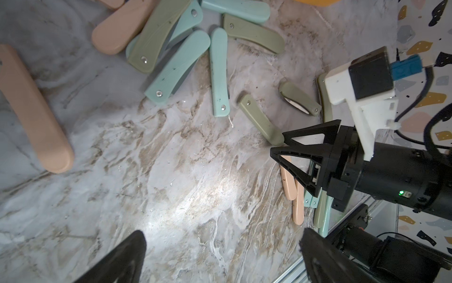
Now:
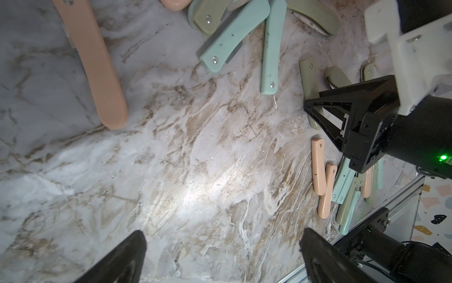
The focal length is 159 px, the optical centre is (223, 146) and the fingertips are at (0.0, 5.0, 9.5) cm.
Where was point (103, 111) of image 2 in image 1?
[45, 158]
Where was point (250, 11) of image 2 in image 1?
[189, 45]
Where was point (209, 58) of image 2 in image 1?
[153, 92]
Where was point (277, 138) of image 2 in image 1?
[238, 155]
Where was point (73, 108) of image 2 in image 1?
[14, 158]
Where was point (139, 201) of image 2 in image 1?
[98, 237]
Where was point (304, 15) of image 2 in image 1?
[248, 40]
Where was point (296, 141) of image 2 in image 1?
[258, 155]
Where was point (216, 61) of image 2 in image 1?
[161, 95]
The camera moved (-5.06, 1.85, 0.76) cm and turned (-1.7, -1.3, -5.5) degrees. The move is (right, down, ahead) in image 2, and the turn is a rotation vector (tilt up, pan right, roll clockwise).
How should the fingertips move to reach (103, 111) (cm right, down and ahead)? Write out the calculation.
Same point in image 1: (45, 158)
Lens distortion: small
With the camera's turn undone = (45, 158) rotated by (1.7, 1.3, 5.5) degrees = (53, 137)
Parallax in x = 53 - 103 = -50 px
Pixels from centre = 53 - 223 = -170 px
Depth = (focal length · move right - pixels from centre · move ahead) / parallax = (159 · (-5.06) - (-170) · 0.76) / (-50) = (-804.54 - (-129.2)) / (-50) = -675.34 / (-50) = 13.5 cm
Right of the camera ≈ -10.2 cm
Down from the camera ≈ -2.8 cm
Offset = (right, down, depth) - fingertips = (-10.2, -2.8, 13.5) - (0.0, 5.0, 9.5) = (-10.2, -7.8, 4.0) cm
Between the fingers? no
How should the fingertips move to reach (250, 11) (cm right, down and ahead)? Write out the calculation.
Same point in image 1: (189, 45)
Lens distortion: small
With the camera's turn undone = (189, 45) rotated by (1.7, 1.3, 5.5) degrees = (202, 36)
Parallax in x = 202 - 250 = -48 px
Pixels from centre = 202 - 223 = -21 px
Depth = (focal length · move right - pixels from centre · move ahead) / parallax = (159 · (-5.06) - (-21) · 0.76) / (-48) = (-804.54 - (-15.96)) / (-48) = -788.58 / (-48) = 16.4 cm
Right of the camera ≈ 2.8 cm
Down from the camera ≈ -13.1 cm
Offset = (right, down, depth) - fingertips = (2.8, -13.1, 16.4) - (0.0, 5.0, 9.5) = (2.8, -18.1, 6.9) cm
Between the fingers? no
